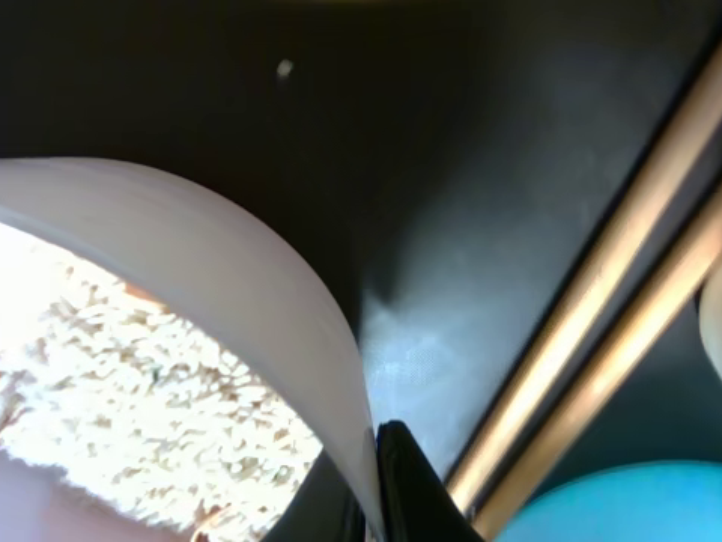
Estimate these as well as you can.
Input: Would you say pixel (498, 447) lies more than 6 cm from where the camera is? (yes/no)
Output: Yes.
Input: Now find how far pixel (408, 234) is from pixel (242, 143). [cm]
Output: About 3.6 cm.
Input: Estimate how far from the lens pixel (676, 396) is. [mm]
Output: About 116 mm.
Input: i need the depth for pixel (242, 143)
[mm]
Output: About 91 mm.
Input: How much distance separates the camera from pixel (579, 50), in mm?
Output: About 81 mm.
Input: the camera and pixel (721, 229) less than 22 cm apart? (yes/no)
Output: Yes.
